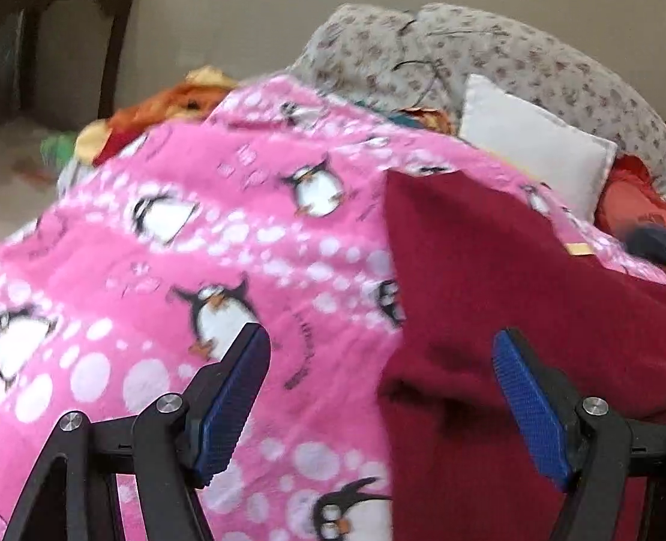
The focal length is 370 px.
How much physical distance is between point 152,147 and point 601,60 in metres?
1.305

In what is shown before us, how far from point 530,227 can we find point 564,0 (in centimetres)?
112.0

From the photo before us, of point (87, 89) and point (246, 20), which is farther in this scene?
point (87, 89)

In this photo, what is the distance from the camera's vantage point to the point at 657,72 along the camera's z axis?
0.776 metres

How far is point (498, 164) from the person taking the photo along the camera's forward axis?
0.347 m

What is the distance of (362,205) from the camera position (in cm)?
24.6

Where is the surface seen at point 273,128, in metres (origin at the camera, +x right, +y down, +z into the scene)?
(-0.070, -0.157, 0.391)

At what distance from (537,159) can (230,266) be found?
2.314ft

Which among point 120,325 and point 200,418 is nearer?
point 200,418

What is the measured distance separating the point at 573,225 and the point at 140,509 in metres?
0.476

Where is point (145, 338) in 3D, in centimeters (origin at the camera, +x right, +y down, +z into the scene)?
(-8.0, 3.0, 14.1)

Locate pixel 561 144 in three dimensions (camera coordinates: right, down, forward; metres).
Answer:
(0.498, -0.273, 0.666)

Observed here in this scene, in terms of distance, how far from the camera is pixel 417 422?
159mm

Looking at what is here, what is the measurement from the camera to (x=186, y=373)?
0.456 feet

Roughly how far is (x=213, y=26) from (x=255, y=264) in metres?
1.285

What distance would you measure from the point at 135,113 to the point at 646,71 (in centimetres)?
147.9

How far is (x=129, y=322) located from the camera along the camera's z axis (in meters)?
0.144

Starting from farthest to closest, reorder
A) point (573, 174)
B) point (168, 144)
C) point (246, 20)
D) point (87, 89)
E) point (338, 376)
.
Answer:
1. point (87, 89)
2. point (246, 20)
3. point (573, 174)
4. point (168, 144)
5. point (338, 376)

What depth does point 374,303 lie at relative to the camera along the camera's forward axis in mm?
218

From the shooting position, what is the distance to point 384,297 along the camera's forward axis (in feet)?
0.726

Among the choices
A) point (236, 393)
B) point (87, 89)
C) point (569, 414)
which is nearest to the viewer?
point (569, 414)

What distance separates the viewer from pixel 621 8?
2.313 feet

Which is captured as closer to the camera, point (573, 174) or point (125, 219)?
point (125, 219)
